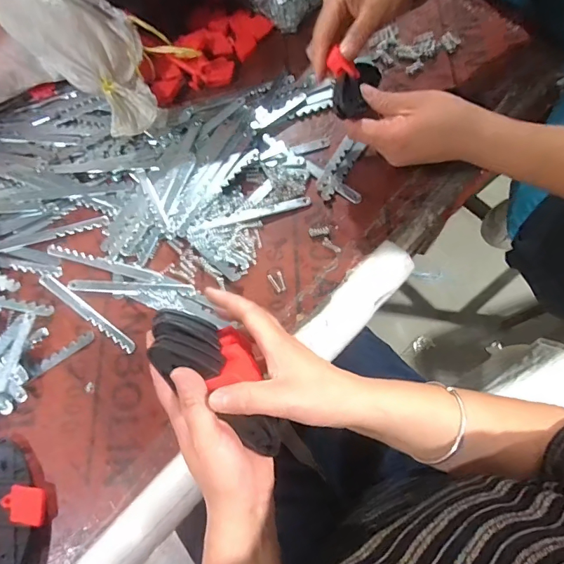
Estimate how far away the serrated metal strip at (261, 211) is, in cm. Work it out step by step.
Endpoints: (196, 227), (311, 201)
Actual size ≈ 13.8 cm
Apparent size = sqrt((311 - 196)^2 + (227 - 201)^2) = 118 px
Focal length ≈ 420 px
Distance = focal length * actual size / apparent size = 420 * 13.8 / 118 = 49.1 cm
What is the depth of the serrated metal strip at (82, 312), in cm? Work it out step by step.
Endpoints: (41, 275), (134, 350)
Actual size ≈ 13.4 cm
Apparent size = sqrt((134 - 41)^2 + (350 - 275)^2) = 119 px
Distance = focal length * actual size / apparent size = 420 * 13.4 / 119 = 47.3 cm
